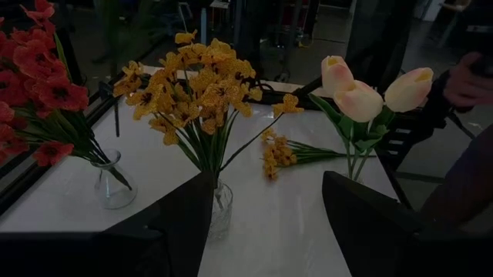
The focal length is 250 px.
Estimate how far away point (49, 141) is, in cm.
25.6
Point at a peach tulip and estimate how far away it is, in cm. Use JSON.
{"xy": [408, 91], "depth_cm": 22.1}
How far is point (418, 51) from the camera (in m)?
3.787
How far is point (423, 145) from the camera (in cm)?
224.0
